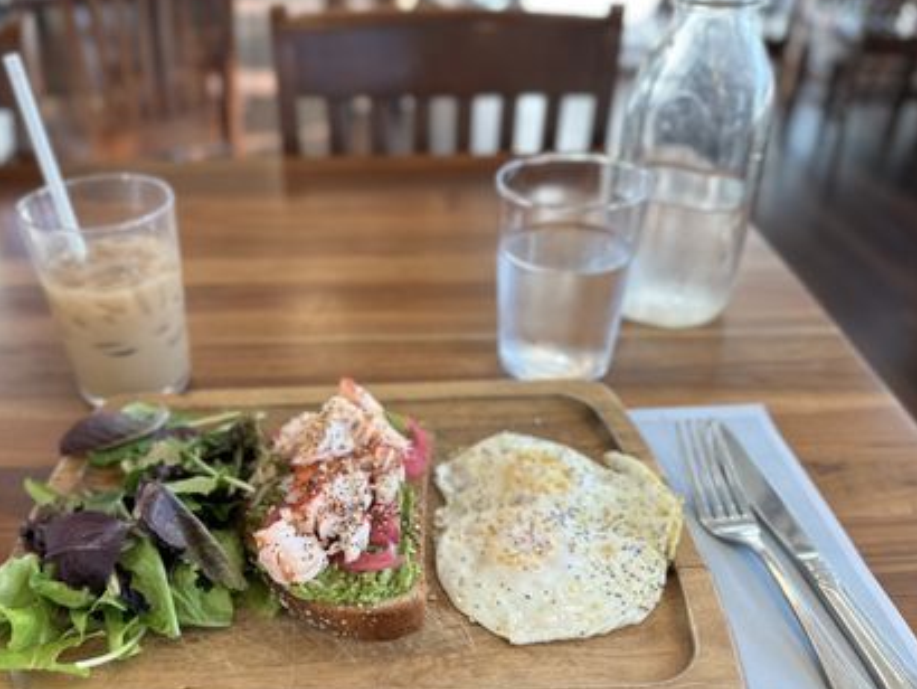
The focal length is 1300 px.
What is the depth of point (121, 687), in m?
0.493
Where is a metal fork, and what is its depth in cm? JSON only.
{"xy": [815, 627], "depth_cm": 51.5}
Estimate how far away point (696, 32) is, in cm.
65.5
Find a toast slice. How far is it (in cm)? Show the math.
Location: (345, 508)
Edges: (341, 383), (352, 636)
Span in pixels = sqrt((352 - 341)^2 + (636 - 383)^2) = 253 px
Physical span: about 10.2 cm
Depth = focal length * physical span / span in pixels = 1300 * 10.2 / 253 = 52.4 cm
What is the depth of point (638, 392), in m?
0.663
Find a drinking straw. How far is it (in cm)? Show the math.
Location: (41, 146)
Edges: (10, 54), (81, 256)
Span in pixels = sqrt((81 - 10)^2 + (256 - 54)^2) = 214 px
Physical span: about 10.3 cm
Depth = focal length * physical span / span in pixels = 1300 * 10.3 / 214 = 62.6 cm
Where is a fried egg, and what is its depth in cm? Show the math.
Location: (553, 538)
Edges: (437, 522), (672, 555)
Span in pixels = sqrt((672 - 437)^2 + (555 - 522)^2) = 237 px
Physical span: about 9.9 cm
Depth = focal length * physical span / span in pixels = 1300 * 9.9 / 237 = 54.3 cm
